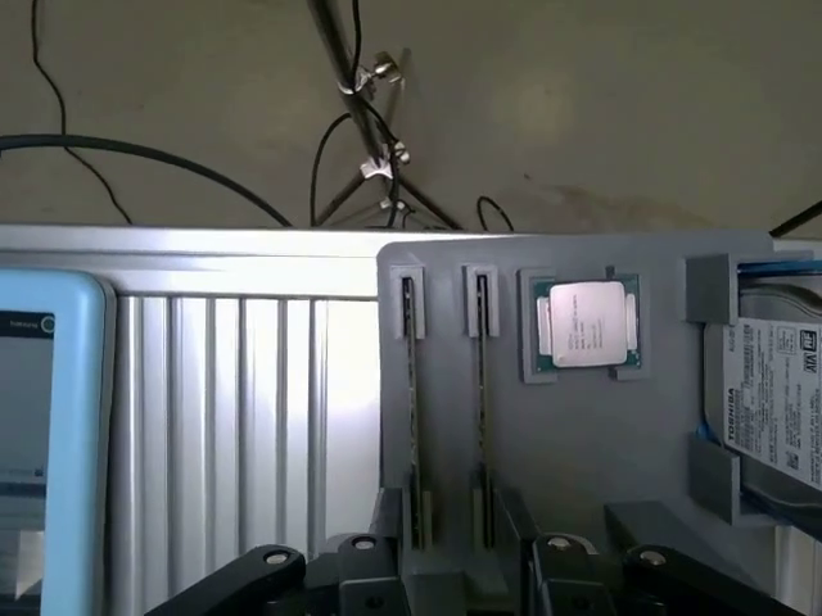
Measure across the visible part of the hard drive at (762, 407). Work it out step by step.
Real size ≈ 10.5 cm
Edge pixels: (762, 268), (762, 508)
Apparent size = 508 - 268 = 240 px
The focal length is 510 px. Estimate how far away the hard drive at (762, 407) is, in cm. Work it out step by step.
Depth = focal length · real size / apparent size = 510 · 10.5 / 240 = 22.3 cm
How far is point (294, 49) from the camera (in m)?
1.122
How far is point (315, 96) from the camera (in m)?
1.123
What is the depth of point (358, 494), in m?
0.277
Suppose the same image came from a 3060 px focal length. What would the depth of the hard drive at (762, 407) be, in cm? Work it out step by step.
Depth = focal length · real size / apparent size = 3060 · 10.5 / 240 = 133.9 cm
